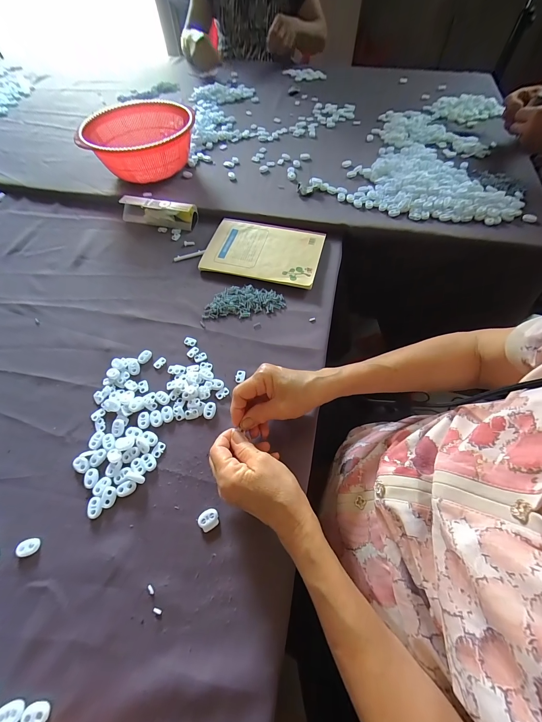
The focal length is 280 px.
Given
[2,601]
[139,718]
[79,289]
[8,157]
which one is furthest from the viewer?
[8,157]

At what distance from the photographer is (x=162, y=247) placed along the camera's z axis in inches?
21.42

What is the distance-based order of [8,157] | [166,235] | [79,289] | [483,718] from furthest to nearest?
[8,157] → [166,235] → [79,289] → [483,718]

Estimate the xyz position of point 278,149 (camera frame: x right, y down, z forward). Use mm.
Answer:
(20, -528, 689)

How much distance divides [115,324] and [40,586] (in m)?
0.342

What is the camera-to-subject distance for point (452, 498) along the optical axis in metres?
0.209

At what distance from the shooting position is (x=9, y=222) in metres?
0.604

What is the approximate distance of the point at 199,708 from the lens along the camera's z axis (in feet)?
0.792

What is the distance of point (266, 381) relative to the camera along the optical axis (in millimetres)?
305

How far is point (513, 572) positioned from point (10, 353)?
63.1 cm

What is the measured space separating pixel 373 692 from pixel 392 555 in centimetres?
8.9

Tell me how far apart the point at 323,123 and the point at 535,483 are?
3.156ft

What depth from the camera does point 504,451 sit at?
207mm

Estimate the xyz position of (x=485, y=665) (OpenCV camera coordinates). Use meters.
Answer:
(0.125, 0.177, 0.161)

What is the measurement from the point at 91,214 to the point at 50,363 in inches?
15.10

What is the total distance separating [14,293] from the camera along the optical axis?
50.0 centimetres

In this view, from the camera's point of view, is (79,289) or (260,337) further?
(79,289)

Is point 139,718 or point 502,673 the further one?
point 139,718

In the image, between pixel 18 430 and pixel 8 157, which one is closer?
pixel 18 430

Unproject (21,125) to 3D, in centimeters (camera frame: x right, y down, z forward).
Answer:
(-75.8, -71.5, 83.9)

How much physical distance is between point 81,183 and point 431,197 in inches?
30.95

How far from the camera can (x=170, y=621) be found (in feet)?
0.889

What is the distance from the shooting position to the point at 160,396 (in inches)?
15.11
